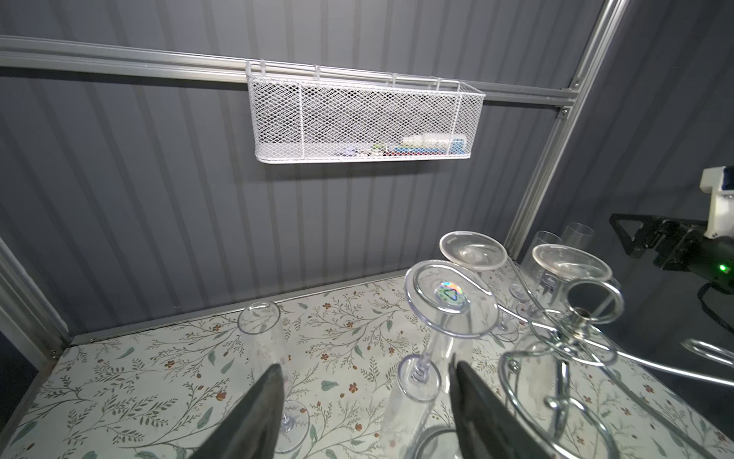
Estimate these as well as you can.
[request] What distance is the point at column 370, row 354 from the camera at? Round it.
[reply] Approx. 0.53 meters
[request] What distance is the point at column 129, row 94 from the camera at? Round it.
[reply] Approx. 0.39 meters
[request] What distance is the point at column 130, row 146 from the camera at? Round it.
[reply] Approx. 0.42 meters
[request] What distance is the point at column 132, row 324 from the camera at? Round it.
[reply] Approx. 0.55 meters
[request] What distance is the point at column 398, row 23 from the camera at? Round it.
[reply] Approx. 0.46 meters
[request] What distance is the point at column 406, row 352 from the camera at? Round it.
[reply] Approx. 0.54 meters
